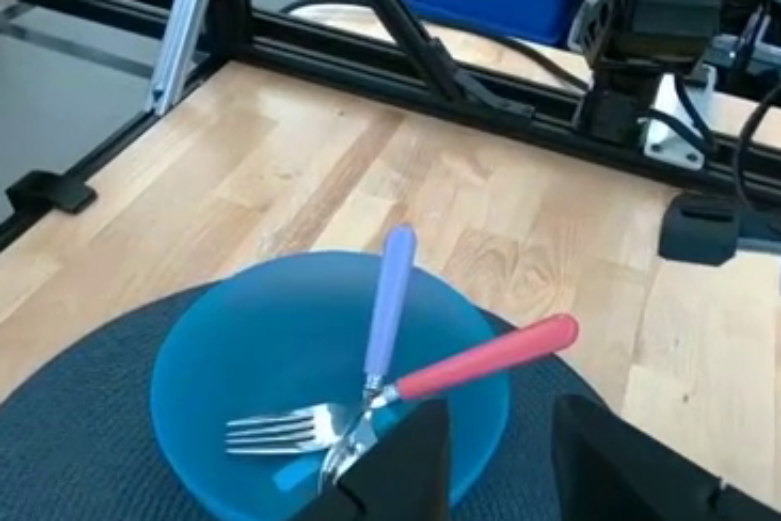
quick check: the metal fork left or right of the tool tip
Looks like left.

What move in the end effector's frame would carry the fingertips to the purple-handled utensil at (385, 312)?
Move the gripper 36 mm left, 80 mm down and 254 mm forward.

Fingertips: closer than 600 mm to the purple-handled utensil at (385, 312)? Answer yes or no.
Yes.

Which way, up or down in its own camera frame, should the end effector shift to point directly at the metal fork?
Down in the wrist-cam view.

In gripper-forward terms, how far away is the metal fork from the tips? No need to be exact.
231 mm.

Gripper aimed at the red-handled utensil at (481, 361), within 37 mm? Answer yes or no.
No.

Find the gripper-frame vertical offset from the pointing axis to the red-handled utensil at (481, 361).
The gripper's vertical error to the red-handled utensil at (481, 361), expressed in its own frame, is 93 mm down.

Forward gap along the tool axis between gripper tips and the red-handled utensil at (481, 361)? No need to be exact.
About 218 mm along the axis.

